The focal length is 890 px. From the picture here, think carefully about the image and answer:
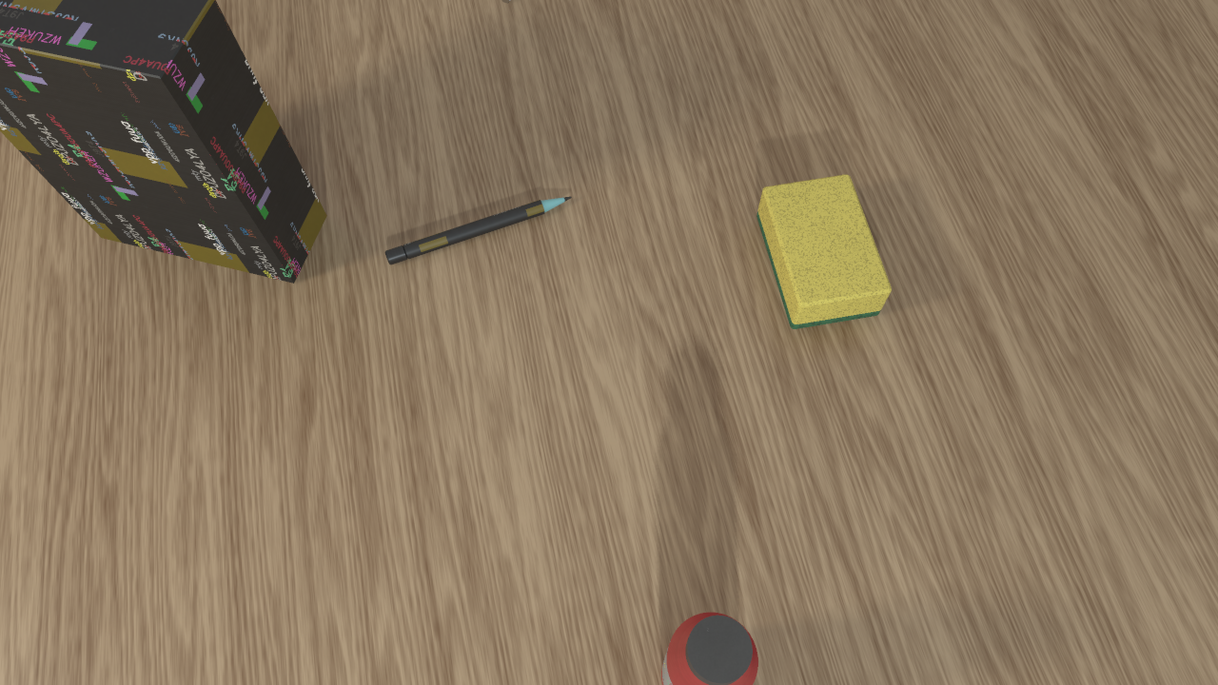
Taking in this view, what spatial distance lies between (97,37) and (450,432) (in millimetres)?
296

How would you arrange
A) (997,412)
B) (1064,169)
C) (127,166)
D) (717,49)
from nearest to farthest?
1. (127,166)
2. (997,412)
3. (1064,169)
4. (717,49)

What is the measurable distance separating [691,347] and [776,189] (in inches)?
5.00

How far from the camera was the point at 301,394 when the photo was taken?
598 mm

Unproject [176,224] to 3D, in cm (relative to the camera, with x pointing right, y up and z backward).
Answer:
(-29.0, 7.9, -60.0)

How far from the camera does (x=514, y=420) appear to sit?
588 mm

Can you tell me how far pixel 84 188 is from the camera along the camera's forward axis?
23.21 inches

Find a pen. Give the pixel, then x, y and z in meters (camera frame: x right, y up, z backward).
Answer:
[471, 230], at (-0.099, 0.080, -0.643)

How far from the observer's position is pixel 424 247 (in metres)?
0.638

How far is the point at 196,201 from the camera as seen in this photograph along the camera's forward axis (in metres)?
0.562

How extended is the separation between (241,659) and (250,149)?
304 millimetres

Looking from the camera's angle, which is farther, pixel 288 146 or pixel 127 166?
pixel 288 146

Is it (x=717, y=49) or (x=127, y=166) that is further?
(x=717, y=49)

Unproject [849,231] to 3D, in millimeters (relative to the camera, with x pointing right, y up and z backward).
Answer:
(163, 75, -609)

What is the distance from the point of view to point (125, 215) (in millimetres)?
610

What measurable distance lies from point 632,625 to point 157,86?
1.289 feet

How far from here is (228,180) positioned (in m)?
0.530

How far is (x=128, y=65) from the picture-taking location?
17.94 inches
